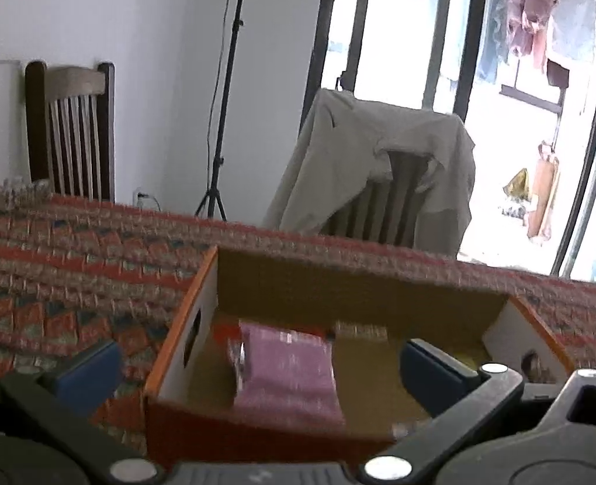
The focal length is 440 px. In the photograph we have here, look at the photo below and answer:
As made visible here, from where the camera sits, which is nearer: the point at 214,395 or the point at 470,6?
the point at 214,395

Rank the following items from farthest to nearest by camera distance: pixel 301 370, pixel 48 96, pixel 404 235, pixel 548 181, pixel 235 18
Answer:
1. pixel 548 181
2. pixel 235 18
3. pixel 404 235
4. pixel 48 96
5. pixel 301 370

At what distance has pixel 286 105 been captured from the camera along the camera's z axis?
1892 mm

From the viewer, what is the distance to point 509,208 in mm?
3724

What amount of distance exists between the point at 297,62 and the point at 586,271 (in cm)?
220.5

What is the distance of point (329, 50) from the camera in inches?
75.62

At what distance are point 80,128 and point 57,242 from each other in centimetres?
55.2

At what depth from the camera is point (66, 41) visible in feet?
2.696

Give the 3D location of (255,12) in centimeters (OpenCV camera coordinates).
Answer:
(-17.0, -100.1, 171.5)

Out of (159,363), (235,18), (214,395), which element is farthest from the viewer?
(235,18)

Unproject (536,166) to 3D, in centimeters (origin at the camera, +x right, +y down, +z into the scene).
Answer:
(226.7, -70.1, 364.9)

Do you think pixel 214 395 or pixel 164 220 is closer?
pixel 214 395

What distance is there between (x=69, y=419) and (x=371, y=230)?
4.060 ft

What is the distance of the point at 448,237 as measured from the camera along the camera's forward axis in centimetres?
122.2

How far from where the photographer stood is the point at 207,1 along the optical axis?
1667 mm

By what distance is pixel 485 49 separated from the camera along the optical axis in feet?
7.403

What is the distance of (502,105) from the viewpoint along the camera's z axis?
3.434 metres

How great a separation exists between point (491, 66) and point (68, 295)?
8.589ft

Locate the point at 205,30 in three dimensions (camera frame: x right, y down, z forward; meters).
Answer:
(-0.387, -0.920, 1.713)

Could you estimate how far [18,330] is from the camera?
0.332 m

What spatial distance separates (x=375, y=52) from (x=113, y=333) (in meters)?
1.950

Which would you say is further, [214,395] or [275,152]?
[275,152]

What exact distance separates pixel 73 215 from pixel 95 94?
55.7cm
